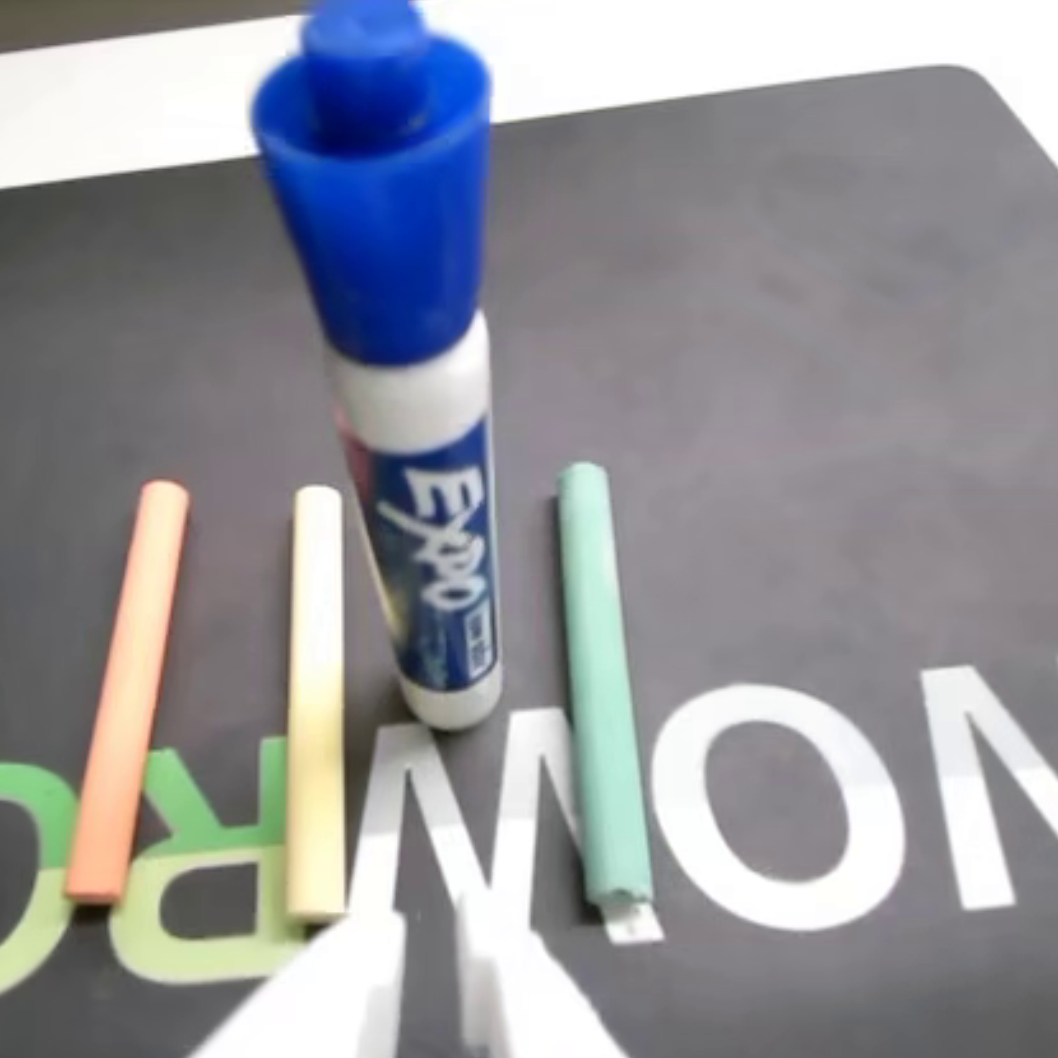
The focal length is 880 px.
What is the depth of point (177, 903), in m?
0.145
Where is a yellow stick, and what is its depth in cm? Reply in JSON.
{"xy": [317, 697], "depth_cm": 15.4}
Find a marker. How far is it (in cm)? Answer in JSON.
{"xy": [419, 506], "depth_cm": 9.9}
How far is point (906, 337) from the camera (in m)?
0.195
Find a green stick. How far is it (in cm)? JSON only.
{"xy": [605, 687], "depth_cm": 14.9}
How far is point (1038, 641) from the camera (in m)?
0.155
